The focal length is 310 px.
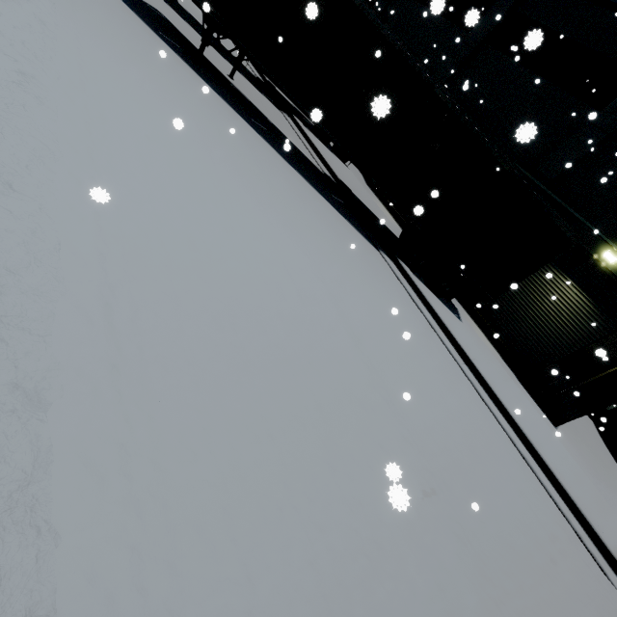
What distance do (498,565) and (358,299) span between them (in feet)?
15.3

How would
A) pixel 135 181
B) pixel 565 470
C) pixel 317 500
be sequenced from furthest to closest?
pixel 565 470 > pixel 135 181 > pixel 317 500

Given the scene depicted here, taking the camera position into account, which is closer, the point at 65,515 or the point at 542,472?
the point at 65,515

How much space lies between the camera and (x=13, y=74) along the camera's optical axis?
3.76 m

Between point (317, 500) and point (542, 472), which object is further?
point (542, 472)

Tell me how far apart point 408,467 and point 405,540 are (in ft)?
3.09

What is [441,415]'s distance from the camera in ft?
18.9

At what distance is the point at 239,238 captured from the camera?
5000 millimetres

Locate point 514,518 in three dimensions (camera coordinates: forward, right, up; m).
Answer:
(5.18, 3.45, -3.52)

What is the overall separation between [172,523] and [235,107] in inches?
439

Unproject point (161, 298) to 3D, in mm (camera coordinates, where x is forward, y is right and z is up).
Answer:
(3252, -1550, 107)

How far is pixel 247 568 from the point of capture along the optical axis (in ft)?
7.32

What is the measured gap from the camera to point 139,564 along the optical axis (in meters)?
1.88

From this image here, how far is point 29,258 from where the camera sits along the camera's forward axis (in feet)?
8.32

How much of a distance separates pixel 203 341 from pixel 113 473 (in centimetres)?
142

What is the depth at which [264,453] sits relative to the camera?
9.48 ft

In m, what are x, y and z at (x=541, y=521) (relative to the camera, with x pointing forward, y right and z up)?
(5.75, 4.34, -3.96)

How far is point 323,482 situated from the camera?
3.12 metres

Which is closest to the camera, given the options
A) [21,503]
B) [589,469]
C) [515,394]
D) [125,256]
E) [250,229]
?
[21,503]

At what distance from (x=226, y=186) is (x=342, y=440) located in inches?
192

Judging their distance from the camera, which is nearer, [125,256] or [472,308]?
[125,256]

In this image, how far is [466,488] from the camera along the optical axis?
4.77 metres

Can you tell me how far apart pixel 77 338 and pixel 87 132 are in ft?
10.9
